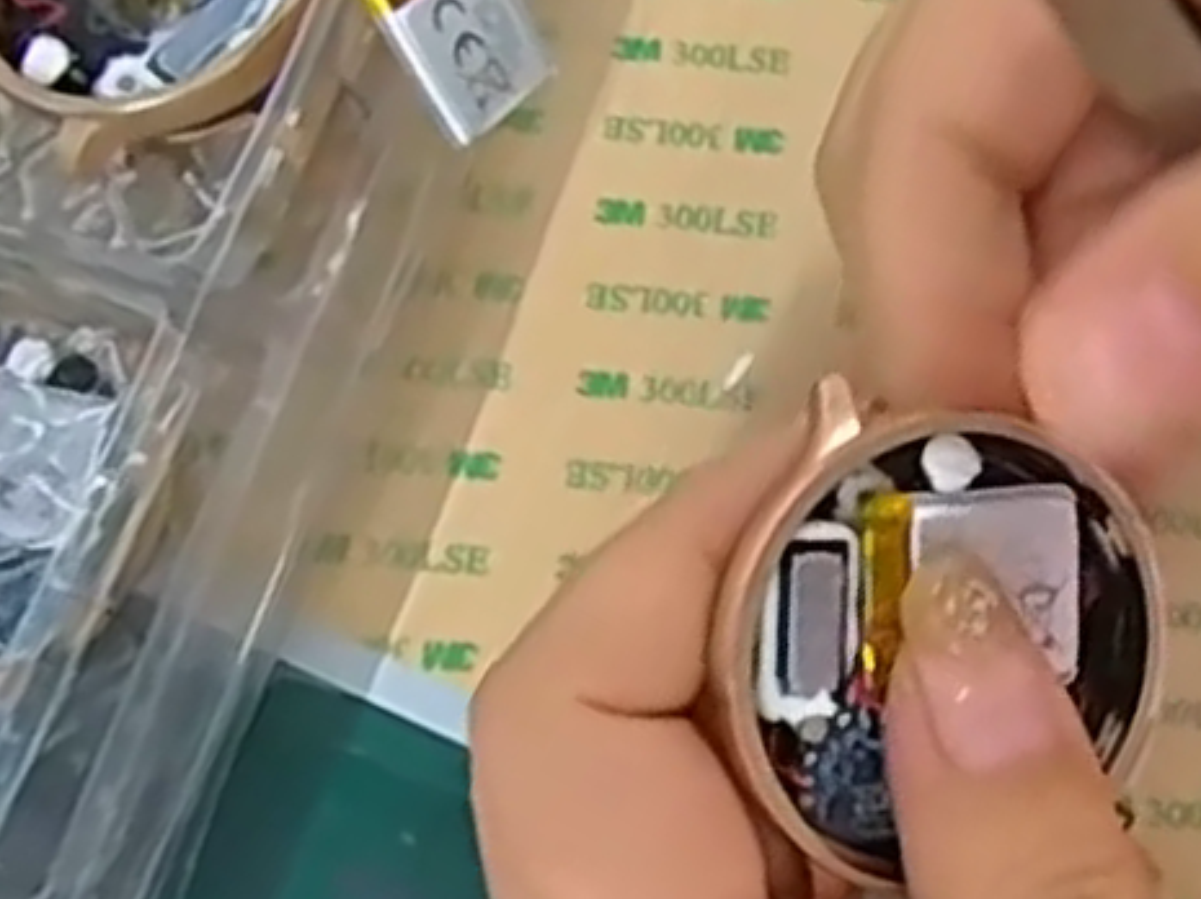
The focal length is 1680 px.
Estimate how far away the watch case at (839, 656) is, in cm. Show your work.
Opposite edges: (846, 385), (846, 885)
True size: about 4.7 cm
Size in pixels = 885 - 385 = 500 px
Depth = focal length * true size / size in pixels = 1680 * 4.7 / 500 = 15.8 cm
